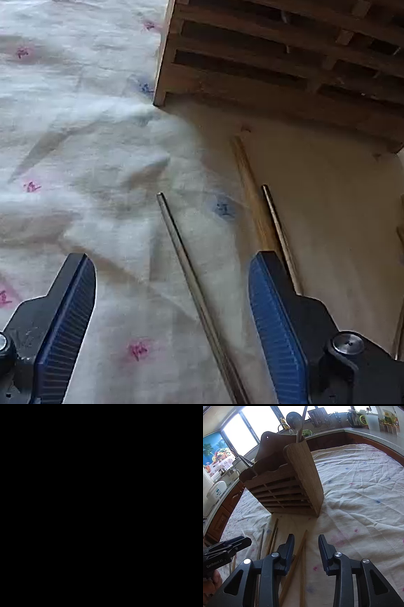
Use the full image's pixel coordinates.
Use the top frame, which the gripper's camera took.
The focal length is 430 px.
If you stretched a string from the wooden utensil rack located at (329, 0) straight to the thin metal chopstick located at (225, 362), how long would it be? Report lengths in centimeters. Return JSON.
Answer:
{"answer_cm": 13.7}
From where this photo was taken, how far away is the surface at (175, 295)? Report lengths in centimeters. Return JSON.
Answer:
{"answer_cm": 15.4}
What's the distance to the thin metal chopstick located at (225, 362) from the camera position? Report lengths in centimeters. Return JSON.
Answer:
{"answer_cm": 14.7}
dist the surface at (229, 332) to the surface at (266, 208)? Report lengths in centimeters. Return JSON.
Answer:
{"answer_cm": 5.5}
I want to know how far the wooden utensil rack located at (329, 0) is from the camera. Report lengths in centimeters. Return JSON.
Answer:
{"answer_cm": 14.5}
